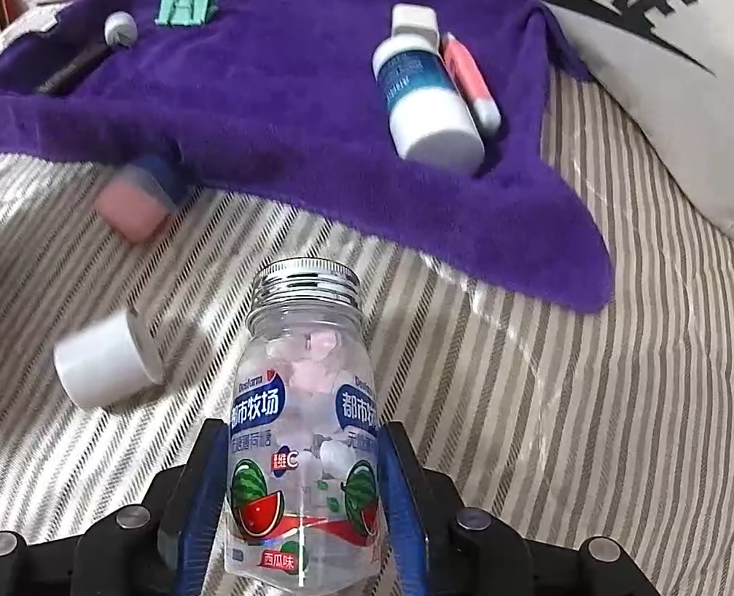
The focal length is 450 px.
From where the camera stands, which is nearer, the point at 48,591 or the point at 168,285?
the point at 48,591

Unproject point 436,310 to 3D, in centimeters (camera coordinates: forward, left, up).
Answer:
(16.9, -2.6, -0.4)

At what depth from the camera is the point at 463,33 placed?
0.839 ft

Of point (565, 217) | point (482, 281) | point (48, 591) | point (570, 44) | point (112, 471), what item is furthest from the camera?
point (570, 44)

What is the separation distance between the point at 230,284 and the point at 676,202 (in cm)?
24.2

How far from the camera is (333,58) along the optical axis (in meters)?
0.236

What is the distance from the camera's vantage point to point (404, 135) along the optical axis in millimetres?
172

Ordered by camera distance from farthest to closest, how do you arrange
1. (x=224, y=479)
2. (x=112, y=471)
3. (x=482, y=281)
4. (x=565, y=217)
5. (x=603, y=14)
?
(x=603, y=14) → (x=482, y=281) → (x=565, y=217) → (x=112, y=471) → (x=224, y=479)

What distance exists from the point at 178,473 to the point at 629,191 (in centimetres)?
24.2

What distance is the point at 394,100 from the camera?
0.180m

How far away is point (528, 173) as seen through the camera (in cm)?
15.2

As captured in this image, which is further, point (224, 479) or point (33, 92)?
point (33, 92)

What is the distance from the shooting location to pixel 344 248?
179mm

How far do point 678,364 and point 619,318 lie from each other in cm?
3.8

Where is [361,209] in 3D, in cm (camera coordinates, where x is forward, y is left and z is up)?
(17.1, 0.2, 3.4)

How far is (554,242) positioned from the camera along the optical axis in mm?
157

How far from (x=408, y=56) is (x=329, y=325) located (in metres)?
0.141

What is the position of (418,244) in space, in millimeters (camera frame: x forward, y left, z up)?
(175, -20, 21)

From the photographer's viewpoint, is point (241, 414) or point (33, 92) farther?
point (33, 92)

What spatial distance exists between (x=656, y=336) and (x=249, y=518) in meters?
0.177

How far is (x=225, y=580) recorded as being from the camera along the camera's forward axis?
0.119 metres

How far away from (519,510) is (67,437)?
0.166 metres

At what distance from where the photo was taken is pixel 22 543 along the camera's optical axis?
0.055 m
